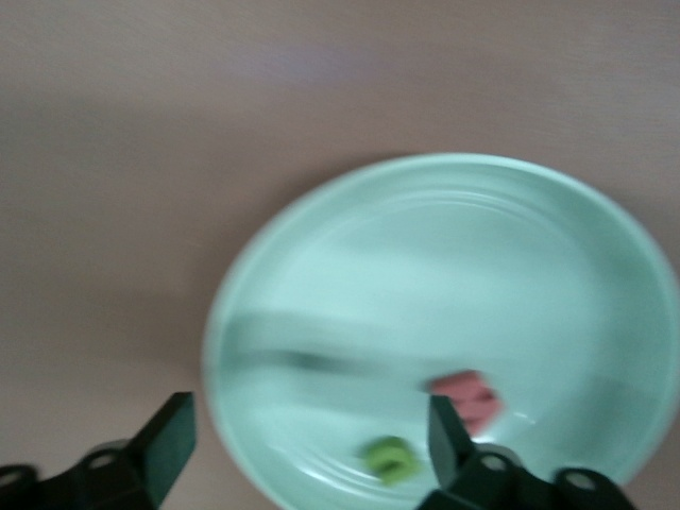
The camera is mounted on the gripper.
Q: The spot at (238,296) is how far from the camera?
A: approx. 0.166 metres
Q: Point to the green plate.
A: (446,244)
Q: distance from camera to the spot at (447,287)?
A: approx. 0.182 metres
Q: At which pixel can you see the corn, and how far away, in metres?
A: I can't find the corn in this picture.
